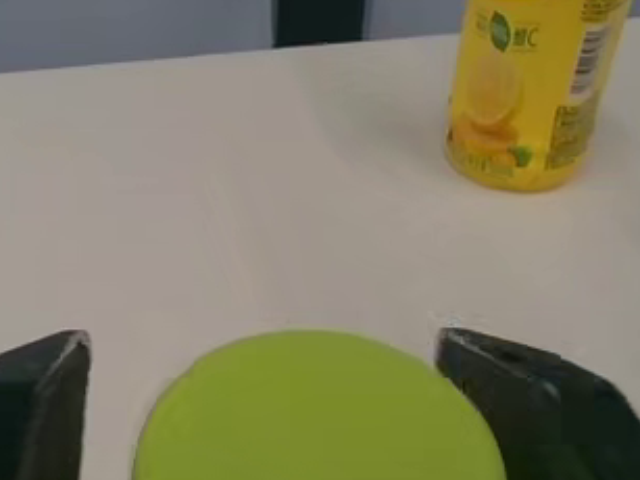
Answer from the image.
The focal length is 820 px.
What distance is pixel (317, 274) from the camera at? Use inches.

Estimated at 12.9 in.

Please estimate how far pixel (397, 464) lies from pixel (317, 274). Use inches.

10.3 in

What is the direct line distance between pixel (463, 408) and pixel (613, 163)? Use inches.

roughly 14.2 in

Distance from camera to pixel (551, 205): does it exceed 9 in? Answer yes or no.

Yes

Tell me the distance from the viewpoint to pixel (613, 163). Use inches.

It's roughly 16.2 in from the lens.

